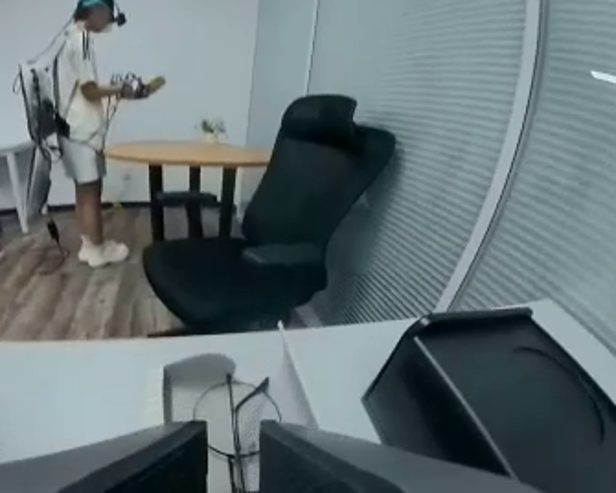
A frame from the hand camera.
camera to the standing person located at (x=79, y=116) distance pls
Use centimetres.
105.9 cm.

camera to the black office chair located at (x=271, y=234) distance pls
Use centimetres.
113.1 cm.

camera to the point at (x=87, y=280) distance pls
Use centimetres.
125.2 cm.

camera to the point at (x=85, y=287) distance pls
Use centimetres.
119.3 cm.

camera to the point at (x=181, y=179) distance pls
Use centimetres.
238.1 cm.

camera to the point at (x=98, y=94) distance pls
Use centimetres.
108.6 cm.

